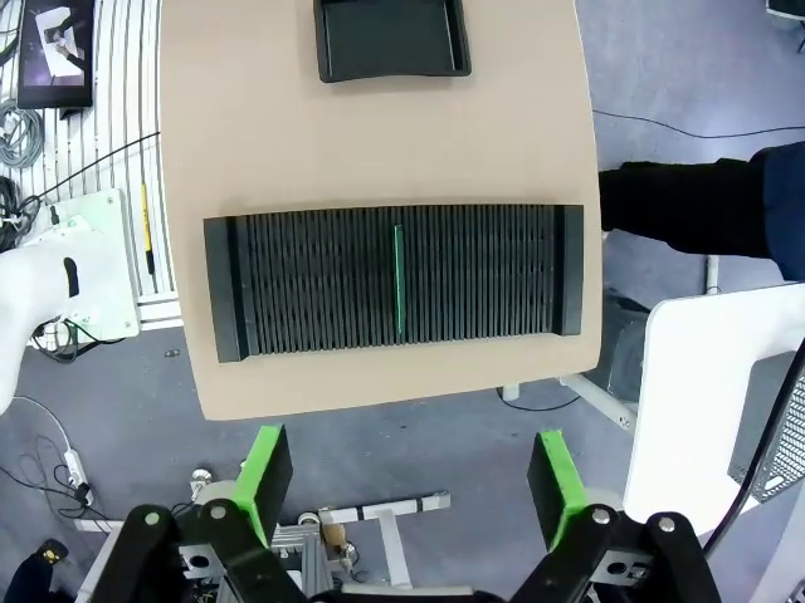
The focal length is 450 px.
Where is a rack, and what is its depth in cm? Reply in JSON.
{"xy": [303, 283], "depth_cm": 54.7}
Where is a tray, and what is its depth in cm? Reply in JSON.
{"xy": [391, 38], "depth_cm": 51.3}
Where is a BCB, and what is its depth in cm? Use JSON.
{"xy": [399, 280], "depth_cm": 56.3}
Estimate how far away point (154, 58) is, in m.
0.577
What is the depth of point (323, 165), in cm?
54.1
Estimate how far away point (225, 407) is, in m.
0.584
